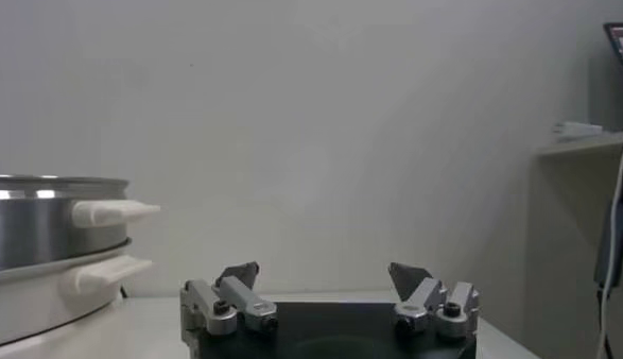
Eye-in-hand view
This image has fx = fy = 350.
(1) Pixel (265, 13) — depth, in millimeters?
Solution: About 706mm.
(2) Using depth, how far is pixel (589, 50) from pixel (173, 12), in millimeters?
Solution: About 858mm.
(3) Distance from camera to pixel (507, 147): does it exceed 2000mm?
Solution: No.
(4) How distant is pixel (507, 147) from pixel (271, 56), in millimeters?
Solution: About 516mm.
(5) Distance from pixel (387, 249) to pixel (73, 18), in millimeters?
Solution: About 770mm.
